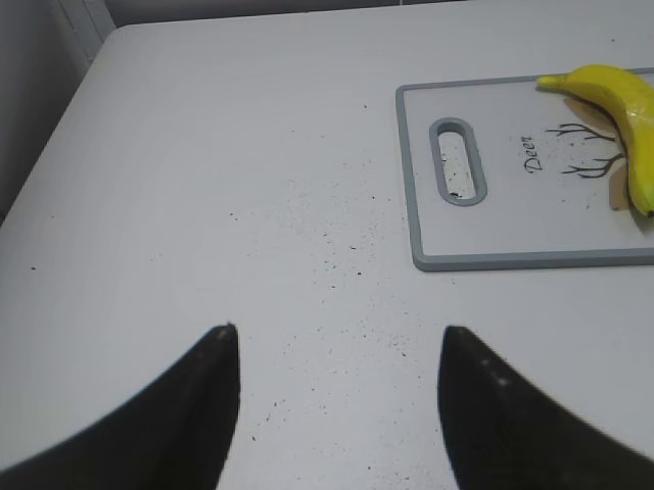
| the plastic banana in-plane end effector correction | Right 25 cm; up 3 cm |
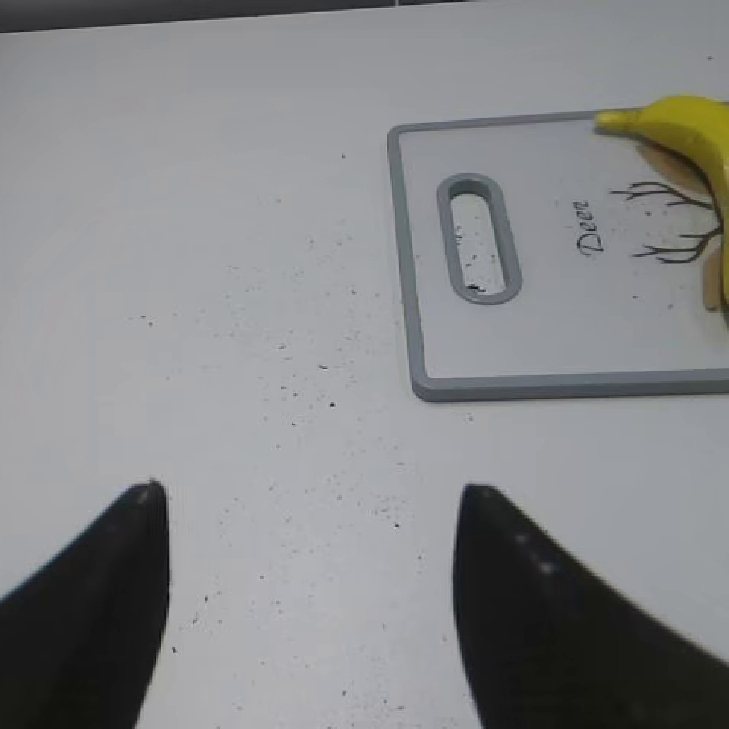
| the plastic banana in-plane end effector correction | Right 24 cm; up 3 cm |
